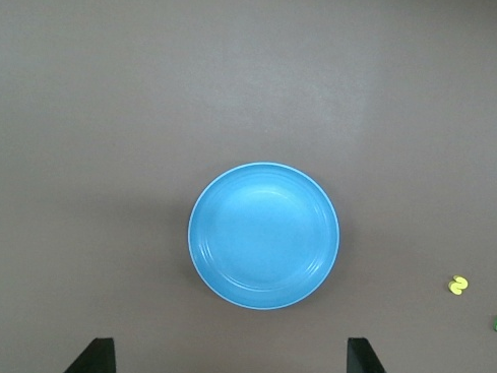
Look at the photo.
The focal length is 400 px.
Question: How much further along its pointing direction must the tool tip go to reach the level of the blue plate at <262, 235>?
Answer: Something like 37.1 centimetres.

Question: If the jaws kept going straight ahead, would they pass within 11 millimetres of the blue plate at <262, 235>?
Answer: no

